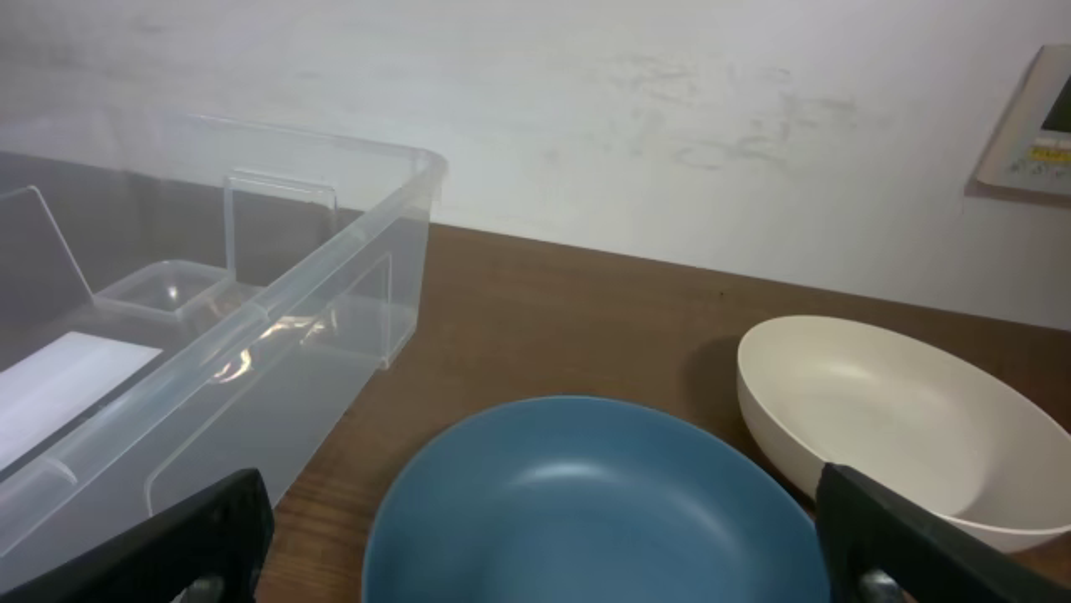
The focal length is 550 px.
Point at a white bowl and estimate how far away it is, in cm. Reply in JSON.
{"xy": [860, 399], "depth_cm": 42.0}
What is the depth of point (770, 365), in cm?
41.4
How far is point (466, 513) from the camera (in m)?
0.28
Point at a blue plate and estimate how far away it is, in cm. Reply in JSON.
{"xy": [574, 499], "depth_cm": 31.0}
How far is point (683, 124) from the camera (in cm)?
54.2
